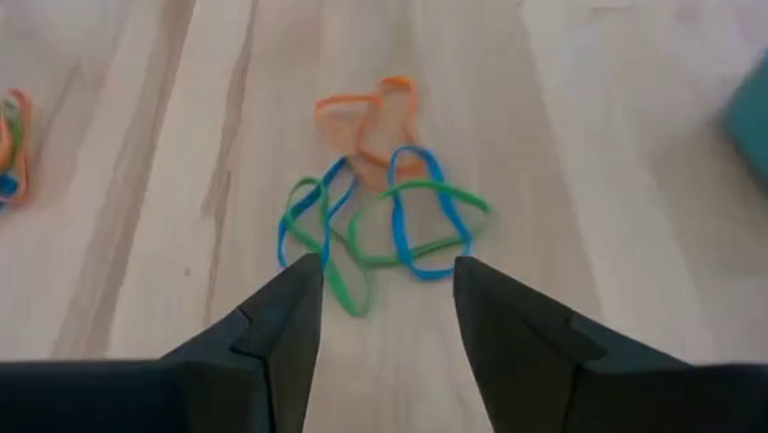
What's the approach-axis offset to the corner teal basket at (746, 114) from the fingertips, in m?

~0.129 m

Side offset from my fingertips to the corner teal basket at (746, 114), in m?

right 0.199 m

